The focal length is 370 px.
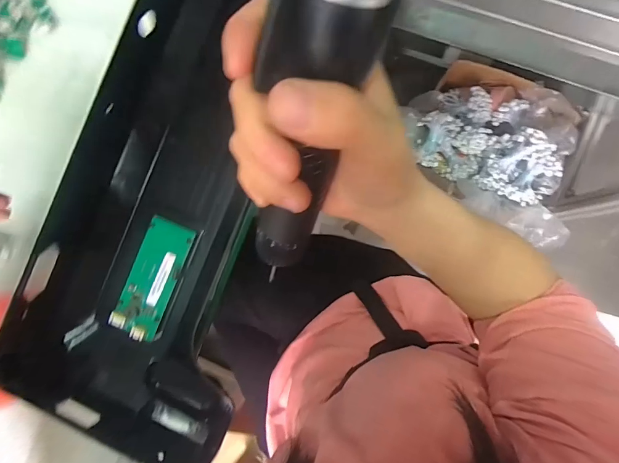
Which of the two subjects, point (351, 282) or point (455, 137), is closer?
point (351, 282)

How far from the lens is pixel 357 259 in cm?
68.5

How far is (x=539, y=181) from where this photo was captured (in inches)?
32.11

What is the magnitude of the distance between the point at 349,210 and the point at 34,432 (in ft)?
1.319

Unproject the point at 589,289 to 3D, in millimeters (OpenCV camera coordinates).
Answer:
(794, 165, 1037)

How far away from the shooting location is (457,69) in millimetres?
883

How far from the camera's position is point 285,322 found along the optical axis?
63.0cm

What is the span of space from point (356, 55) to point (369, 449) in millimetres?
227

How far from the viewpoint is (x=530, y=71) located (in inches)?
36.54

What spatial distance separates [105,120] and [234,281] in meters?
0.303

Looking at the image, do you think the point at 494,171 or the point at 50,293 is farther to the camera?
the point at 494,171

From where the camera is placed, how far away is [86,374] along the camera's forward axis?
13.69 inches

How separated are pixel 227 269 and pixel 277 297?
0.866 feet

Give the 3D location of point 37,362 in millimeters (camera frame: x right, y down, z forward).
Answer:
(-254, 123, 341)

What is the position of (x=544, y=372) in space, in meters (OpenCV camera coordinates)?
(0.142, 0.085, 0.220)

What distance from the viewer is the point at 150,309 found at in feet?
1.150

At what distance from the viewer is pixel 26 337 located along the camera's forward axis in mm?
328

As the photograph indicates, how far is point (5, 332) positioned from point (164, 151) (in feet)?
0.699

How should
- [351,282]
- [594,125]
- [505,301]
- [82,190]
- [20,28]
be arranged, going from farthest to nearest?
[594,125]
[351,282]
[20,28]
[82,190]
[505,301]

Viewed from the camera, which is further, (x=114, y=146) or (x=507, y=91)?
(x=507, y=91)

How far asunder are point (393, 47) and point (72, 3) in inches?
38.39

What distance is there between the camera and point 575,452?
166 millimetres

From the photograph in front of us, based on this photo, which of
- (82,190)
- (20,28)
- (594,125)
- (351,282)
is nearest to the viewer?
(82,190)
